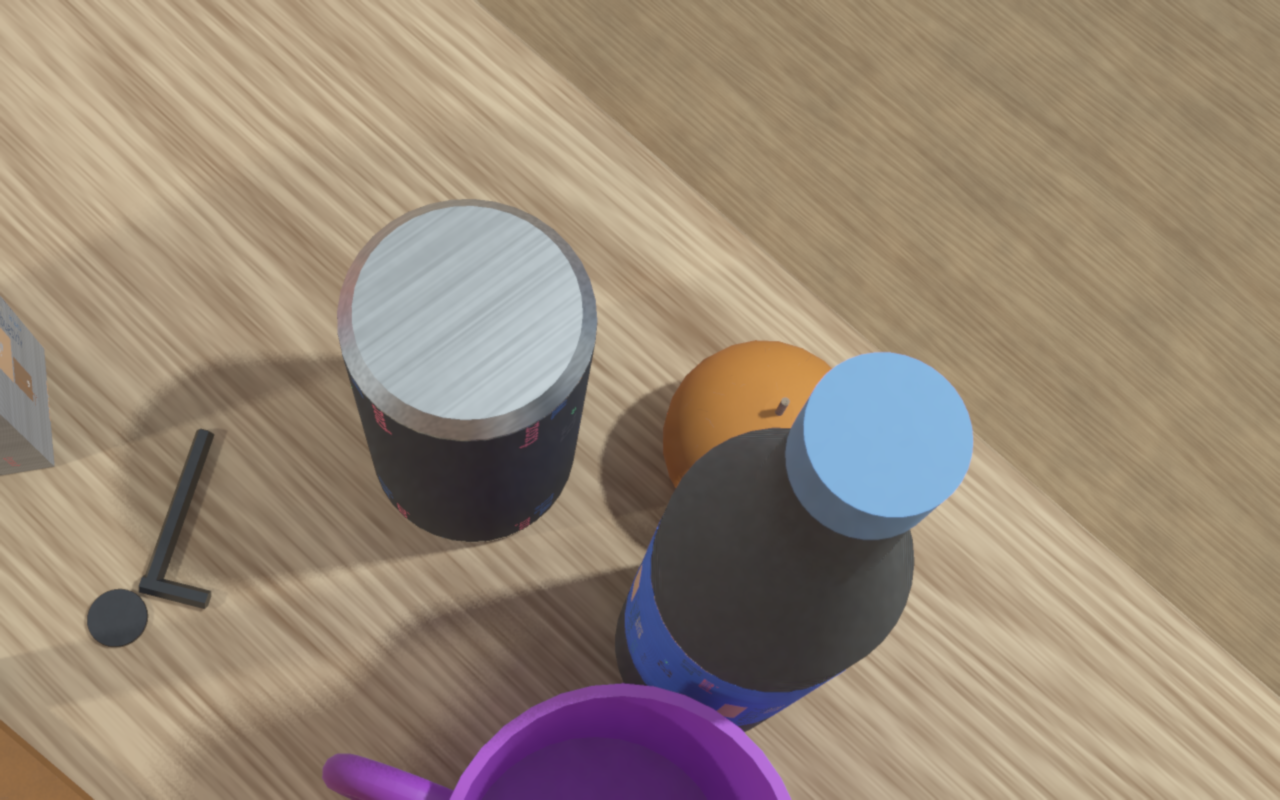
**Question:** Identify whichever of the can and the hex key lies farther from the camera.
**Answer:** The hex key.

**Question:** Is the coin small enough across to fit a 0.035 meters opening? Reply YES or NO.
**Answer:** YES

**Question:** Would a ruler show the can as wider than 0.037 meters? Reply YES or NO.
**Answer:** YES

